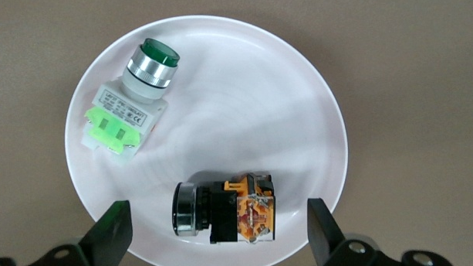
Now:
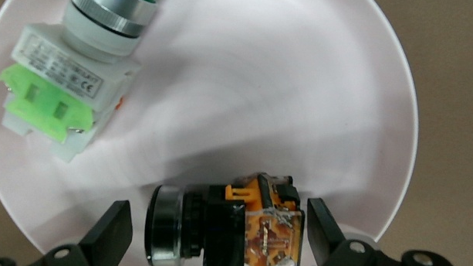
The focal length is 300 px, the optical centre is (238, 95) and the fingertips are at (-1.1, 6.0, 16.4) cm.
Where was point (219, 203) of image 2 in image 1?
[220, 192]
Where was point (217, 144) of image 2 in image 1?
[219, 153]
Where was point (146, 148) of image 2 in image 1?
[171, 157]
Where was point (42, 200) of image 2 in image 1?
[100, 192]
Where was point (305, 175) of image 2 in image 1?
[280, 173]
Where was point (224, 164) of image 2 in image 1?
[224, 166]
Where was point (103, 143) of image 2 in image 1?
[142, 154]
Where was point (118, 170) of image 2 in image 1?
[151, 172]
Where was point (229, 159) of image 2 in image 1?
[227, 163]
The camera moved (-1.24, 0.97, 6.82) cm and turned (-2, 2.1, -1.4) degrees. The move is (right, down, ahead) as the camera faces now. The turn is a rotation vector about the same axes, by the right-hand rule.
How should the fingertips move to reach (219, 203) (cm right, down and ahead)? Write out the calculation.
Match in image 1: (220, 192)
Lens distortion: small
Corrected for the turn = (220, 192) rotated by (2, -2.1, 1.4) degrees = (207, 180)
Parallax in y = 180 - 203 = -23 px
Pixels from centre = 180 - 95 = 85 px
Depth = (focal length * move down - pixels from centre * move ahead) / parallax = (300 * 0.97 - 85 * 6.82) / (-23) = (291 - 579.7) / (-23) = -288.7 / (-23) = 12.6 cm
Right of the camera = (x - centre x) * depth / focal length = (219 - 238) * 12.6 / 300 = -0.8 cm
Down from the camera = (y - centre y) * depth / focal length = (203 - 95) * 12.6 / 300 = 4.5 cm
Offset = (right, down, depth) - fingertips = (-0.8, 4.5, 12.6) - (-1.1, 6.0, 16.4) = (0.3, -1.5, -3.8) cm
If I closed now, would that point be between the fingertips? no
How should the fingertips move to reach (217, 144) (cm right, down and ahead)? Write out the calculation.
Match in image 1: (219, 153)
Lens distortion: small, but the shift is too small to rely on once the turn is undone
Depth ≈ 14.4 cm
Right of the camera = (x - centre x) * depth / focal length = (217 - 238) * 14.4 / 300 = -1.0 cm
Down from the camera = (y - centre y) * depth / focal length = (144 - 95) * 14.4 / 300 = 2.4 cm
Offset = (right, down, depth) - fingertips = (-1.0, 2.4, 14.4) - (-1.1, 6.0, 16.4) = (0.1, -3.6, -2.0) cm
If I closed now, would that point be between the fingertips? no
